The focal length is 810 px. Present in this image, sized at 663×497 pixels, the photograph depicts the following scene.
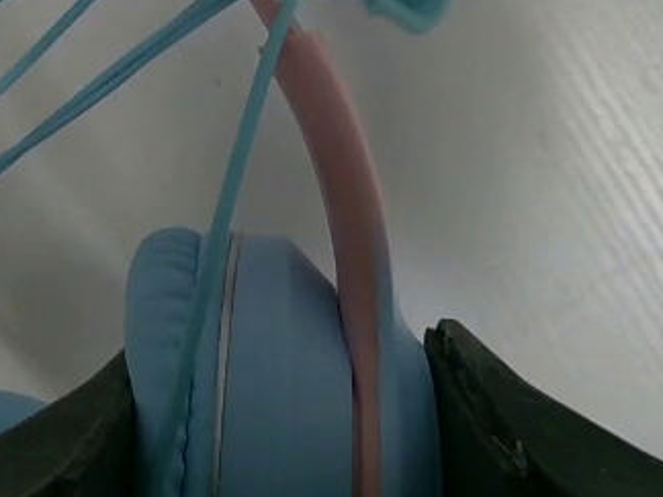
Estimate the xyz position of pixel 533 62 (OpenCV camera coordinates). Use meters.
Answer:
(0.058, -0.054, 0.232)

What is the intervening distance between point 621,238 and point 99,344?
0.18m

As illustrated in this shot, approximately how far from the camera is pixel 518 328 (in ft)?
0.83

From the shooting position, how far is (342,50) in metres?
0.24

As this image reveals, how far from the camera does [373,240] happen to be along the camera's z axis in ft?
0.40

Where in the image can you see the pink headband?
[342, 166]

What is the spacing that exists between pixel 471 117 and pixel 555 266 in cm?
5.2

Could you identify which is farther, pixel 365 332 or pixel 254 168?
pixel 254 168

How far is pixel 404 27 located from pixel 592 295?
98 millimetres

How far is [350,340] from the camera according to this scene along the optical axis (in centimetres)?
11.9

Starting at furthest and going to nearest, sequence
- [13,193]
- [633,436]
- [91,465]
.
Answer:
1. [13,193]
2. [633,436]
3. [91,465]

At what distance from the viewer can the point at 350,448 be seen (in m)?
0.11

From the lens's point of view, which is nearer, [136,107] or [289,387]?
[289,387]

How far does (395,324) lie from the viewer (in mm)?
124

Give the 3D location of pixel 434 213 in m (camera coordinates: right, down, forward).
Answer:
(0.031, -0.011, 0.249)

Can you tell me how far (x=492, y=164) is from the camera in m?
0.24

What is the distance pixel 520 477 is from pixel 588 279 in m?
0.17

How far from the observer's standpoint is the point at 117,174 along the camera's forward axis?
0.27 meters
